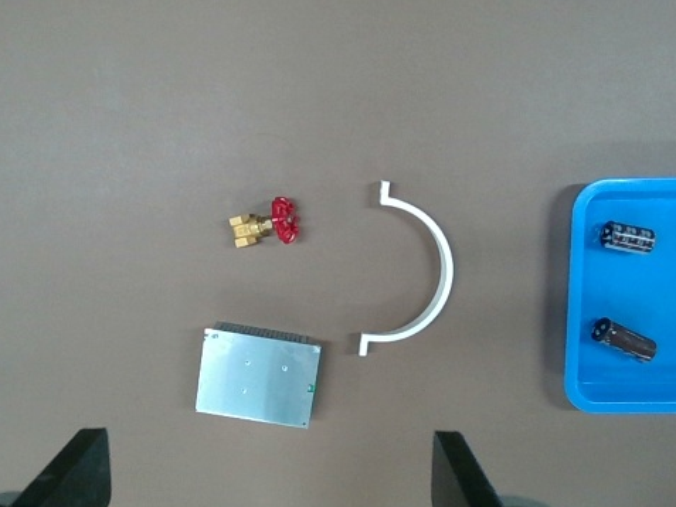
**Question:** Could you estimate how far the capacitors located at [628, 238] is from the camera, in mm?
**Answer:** 610 millimeters

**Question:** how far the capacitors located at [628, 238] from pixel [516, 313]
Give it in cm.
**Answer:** 14.3 centimeters

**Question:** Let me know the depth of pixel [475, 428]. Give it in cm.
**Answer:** 66.1 centimeters

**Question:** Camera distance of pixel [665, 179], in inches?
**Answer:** 23.4 inches

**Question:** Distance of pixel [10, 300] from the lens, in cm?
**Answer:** 62.3 centimeters

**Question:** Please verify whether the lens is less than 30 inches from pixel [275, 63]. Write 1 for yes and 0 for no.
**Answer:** 1

